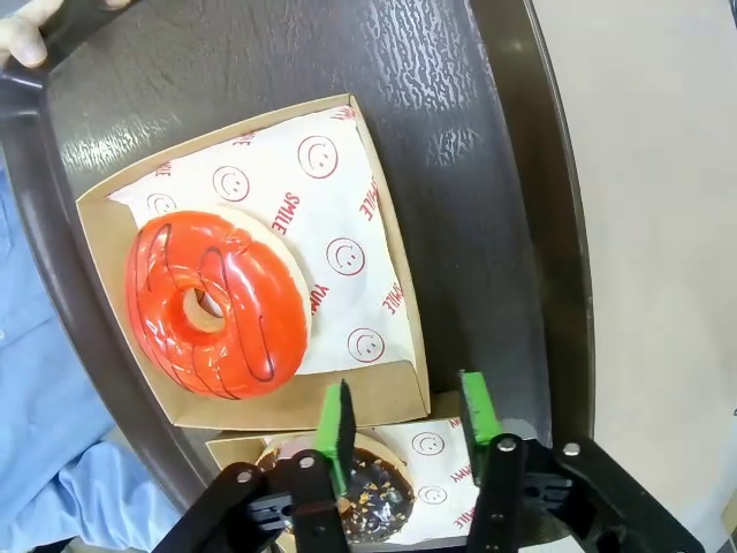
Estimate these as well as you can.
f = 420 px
Need to know the nearer one: the surface at (130, 522) or the surface at (670, 89). surface at (670, 89)
Need to know the nearer one: the surface at (198, 380) or the surface at (600, 82). surface at (198, 380)
Need to know the nearer one: the surface at (605, 104) or the surface at (57, 406). surface at (605, 104)
How long would a straight line from the surface at (670, 89) to the surface at (198, 380) be? (Unit: m) Digits only. 0.449
Camera-to-surface at (620, 152) range? (Unit: m) Digits only. 0.329
